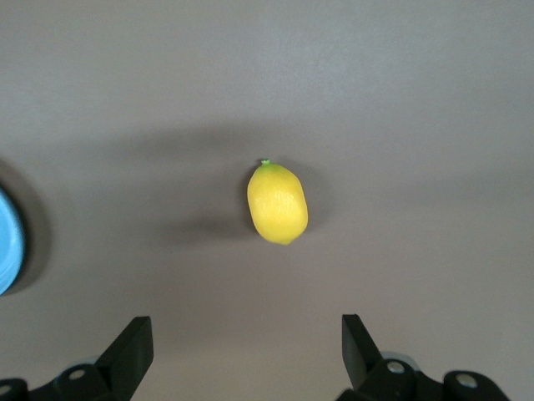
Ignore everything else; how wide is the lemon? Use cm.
6

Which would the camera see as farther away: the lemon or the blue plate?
blue plate

